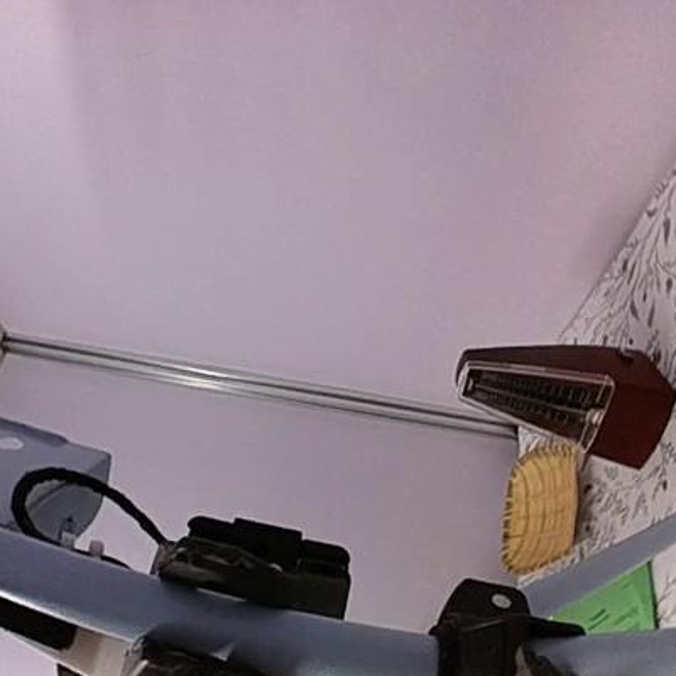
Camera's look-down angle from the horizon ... 0°
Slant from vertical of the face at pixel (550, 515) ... 83°
